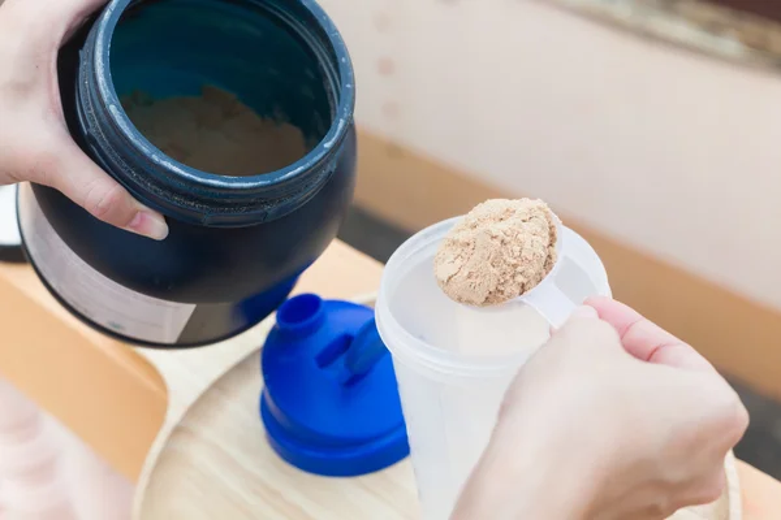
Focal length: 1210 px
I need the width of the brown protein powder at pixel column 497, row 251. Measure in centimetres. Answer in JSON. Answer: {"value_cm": 5.5}
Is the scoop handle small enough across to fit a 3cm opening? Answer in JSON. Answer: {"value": true}
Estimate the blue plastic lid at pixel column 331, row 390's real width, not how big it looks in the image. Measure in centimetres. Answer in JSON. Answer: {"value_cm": 9.3}
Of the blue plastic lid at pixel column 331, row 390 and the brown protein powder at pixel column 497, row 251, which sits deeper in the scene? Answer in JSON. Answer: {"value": "blue plastic lid"}
